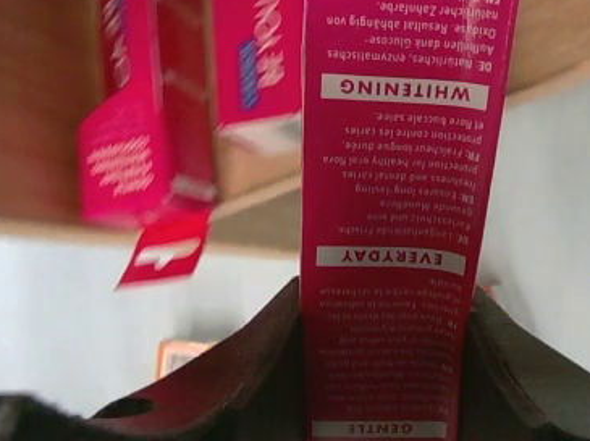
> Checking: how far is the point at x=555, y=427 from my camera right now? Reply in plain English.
The point at x=555, y=427 sits 2.3in from the camera.
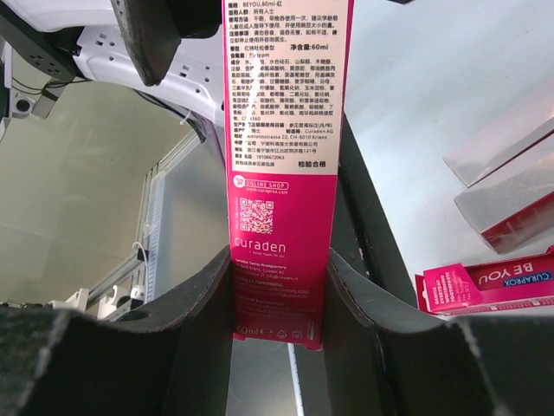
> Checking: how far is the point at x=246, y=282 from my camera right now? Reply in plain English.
The point at x=246, y=282 sits 4.8in from the camera.
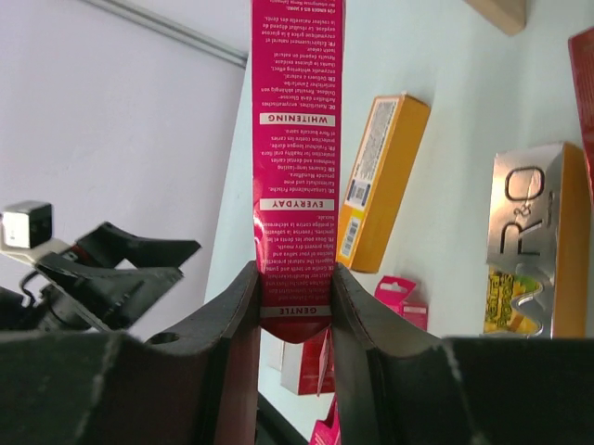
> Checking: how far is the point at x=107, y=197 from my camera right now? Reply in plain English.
The point at x=107, y=197 sits 31.6in from the camera.
